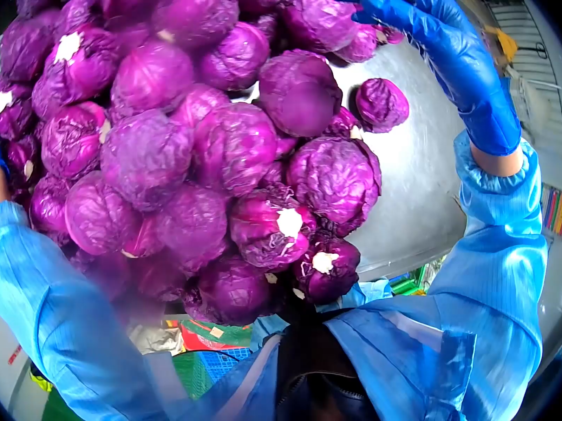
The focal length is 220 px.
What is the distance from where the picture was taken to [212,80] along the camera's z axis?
25.6 cm

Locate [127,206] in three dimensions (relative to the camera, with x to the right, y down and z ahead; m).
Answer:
(-0.185, -0.003, 0.215)

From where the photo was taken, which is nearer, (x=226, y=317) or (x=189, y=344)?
(x=226, y=317)

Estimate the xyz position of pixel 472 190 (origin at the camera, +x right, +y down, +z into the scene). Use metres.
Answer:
(0.208, -0.020, 0.163)

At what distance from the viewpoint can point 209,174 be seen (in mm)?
224

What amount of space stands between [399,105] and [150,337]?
55.76 inches

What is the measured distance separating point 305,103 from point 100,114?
26.1 centimetres

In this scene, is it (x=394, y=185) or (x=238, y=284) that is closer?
(x=238, y=284)

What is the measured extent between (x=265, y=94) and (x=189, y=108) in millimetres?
113

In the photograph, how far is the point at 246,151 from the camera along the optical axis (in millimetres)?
222

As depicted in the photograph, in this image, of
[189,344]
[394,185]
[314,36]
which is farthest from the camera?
[189,344]

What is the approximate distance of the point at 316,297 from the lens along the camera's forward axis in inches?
12.76

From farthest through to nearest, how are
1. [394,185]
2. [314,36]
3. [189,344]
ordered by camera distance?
[189,344], [394,185], [314,36]

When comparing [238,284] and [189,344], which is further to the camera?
[189,344]

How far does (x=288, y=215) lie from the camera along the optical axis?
252mm

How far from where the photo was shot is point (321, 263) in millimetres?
308

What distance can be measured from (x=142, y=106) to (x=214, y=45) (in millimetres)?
121

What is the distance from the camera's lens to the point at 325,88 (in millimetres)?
212

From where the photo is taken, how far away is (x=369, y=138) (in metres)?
0.442

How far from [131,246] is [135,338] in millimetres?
1056

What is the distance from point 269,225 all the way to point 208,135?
0.123 m

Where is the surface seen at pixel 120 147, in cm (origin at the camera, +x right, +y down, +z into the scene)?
(-15.7, -6.2, 16.3)

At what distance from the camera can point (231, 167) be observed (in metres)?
0.225
